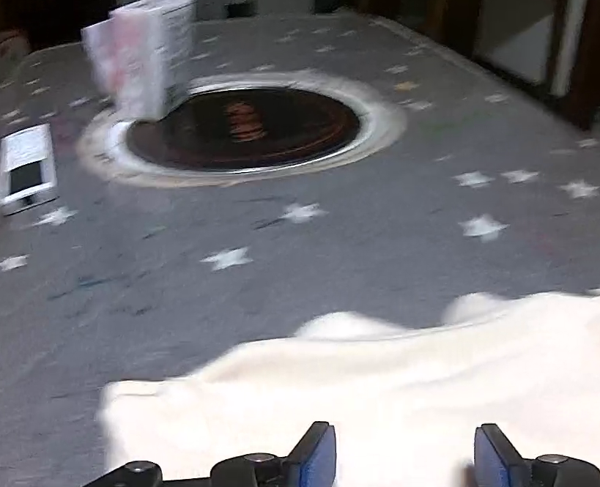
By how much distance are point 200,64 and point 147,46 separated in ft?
0.778

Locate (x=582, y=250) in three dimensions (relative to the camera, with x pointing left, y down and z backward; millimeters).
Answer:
(-186, 1, -327)

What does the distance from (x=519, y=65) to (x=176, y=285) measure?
9.511 feet

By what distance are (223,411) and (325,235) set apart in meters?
0.168

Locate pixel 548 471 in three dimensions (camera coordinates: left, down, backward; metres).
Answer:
(-0.049, 0.046, -0.095)

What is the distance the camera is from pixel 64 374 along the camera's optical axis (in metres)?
0.245

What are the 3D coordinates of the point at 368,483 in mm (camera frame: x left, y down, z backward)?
(-22, 82, -172)

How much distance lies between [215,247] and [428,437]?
190 mm

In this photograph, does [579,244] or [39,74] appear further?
[39,74]

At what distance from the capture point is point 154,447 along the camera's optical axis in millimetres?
180

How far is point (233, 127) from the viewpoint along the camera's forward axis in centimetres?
52.3

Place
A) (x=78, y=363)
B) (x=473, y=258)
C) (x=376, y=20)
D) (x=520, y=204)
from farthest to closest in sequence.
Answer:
(x=376, y=20) → (x=520, y=204) → (x=473, y=258) → (x=78, y=363)

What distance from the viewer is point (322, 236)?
0.343m

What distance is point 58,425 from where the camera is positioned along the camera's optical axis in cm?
22.0

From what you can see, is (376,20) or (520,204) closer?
(520,204)

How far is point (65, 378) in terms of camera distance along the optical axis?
243 millimetres

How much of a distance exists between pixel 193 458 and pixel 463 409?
0.345ft

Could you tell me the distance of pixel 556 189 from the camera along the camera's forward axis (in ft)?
1.324

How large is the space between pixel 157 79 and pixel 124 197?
0.595ft

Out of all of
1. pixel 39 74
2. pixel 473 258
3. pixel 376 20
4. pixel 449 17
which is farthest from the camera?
pixel 449 17

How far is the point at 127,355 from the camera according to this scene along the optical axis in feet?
0.842

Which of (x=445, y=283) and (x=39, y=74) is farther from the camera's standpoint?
(x=39, y=74)

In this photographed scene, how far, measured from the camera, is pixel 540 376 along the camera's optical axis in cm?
21.1
